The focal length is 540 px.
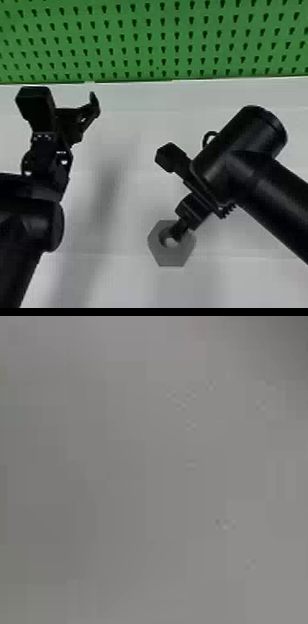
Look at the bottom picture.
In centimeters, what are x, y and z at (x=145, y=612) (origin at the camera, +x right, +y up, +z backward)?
(-0.4, -5.0, -18.8)

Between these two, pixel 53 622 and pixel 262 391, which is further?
pixel 262 391

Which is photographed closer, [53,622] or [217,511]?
[53,622]

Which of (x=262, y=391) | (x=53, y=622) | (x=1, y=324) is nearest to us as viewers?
(x=53, y=622)

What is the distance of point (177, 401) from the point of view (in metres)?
0.21

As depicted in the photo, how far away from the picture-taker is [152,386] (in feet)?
0.70

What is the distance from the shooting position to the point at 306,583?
208mm

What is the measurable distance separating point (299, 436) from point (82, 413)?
0.285 ft

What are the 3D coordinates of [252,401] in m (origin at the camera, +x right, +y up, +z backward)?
(0.038, 0.027, -0.222)

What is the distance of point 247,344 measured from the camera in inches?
8.99

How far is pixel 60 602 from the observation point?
0.595ft

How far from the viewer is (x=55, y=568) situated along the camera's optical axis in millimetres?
184

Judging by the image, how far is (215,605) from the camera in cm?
19.6

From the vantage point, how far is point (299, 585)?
207mm

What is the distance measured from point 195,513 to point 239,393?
0.05 meters

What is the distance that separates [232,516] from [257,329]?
0.264ft

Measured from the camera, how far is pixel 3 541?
0.594 feet

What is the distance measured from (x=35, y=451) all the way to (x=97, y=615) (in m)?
0.06

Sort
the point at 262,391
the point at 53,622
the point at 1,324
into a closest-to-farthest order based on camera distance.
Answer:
the point at 53,622 < the point at 1,324 < the point at 262,391

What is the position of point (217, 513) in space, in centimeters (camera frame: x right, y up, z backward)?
(2.3, -1.6, -20.6)

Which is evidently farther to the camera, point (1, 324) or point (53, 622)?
point (1, 324)

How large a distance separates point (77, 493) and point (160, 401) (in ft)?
0.16

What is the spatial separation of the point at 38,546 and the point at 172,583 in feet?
0.16
